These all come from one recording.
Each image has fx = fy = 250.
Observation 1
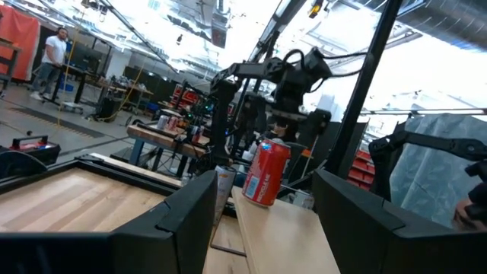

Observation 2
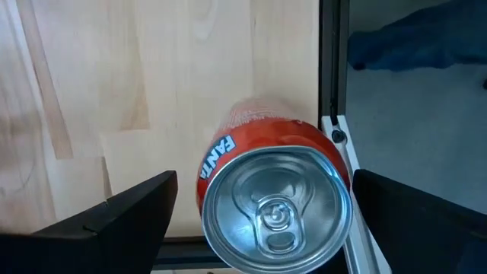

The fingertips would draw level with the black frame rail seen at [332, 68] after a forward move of 10.6 centimetres.
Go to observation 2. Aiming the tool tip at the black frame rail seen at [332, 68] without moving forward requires 5.9 centimetres to the right and 4.1 centimetres up.
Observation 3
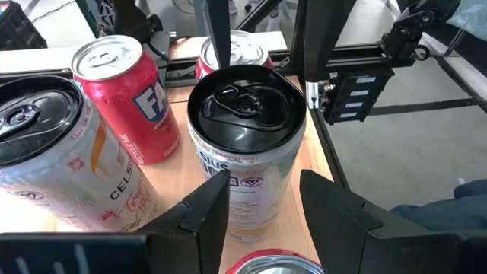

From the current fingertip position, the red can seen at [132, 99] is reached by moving 10.0 centimetres to the left, 1.8 centimetres up and 9.8 centimetres forward.
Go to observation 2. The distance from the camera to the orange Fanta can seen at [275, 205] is 8.9 centimetres.
